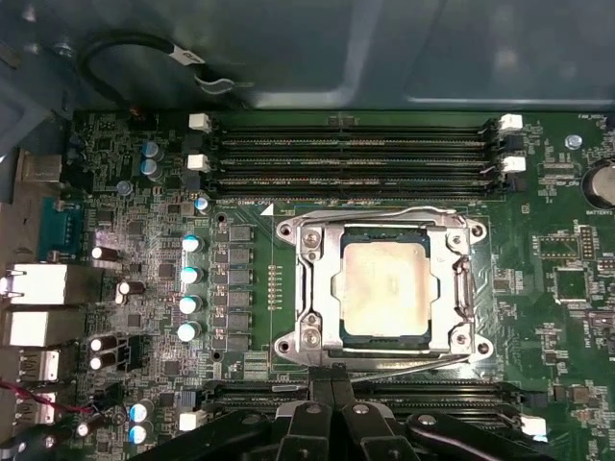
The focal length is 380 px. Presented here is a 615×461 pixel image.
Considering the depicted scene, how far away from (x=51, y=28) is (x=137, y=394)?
0.510 ft

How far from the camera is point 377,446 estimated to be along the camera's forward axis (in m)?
0.088

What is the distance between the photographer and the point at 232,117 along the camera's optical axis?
19.4 cm

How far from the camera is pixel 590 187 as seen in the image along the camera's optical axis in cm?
18.5

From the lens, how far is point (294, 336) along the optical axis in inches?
7.07

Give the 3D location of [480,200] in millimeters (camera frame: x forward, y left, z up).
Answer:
(189, -87, 17)

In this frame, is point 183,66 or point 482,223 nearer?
point 183,66

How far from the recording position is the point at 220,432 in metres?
0.096

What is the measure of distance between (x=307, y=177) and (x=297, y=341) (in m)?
0.079

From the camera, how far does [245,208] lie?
0.189 m

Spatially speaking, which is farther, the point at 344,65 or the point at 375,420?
the point at 344,65

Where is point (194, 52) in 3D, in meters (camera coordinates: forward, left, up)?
(0.155, 0.045, 0.075)

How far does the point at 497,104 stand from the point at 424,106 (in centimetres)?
3.6

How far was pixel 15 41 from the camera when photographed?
0.416 ft

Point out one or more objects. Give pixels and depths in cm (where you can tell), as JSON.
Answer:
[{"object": "green circuit board", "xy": [125, 172], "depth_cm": 19.2}, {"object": "cpu cover", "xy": [447, 287], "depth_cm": 17.7}, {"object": "thin wire lever", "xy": [436, 365]}]

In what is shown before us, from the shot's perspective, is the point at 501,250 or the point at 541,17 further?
the point at 501,250

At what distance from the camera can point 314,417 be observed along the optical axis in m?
0.105

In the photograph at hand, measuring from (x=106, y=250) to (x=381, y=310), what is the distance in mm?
131
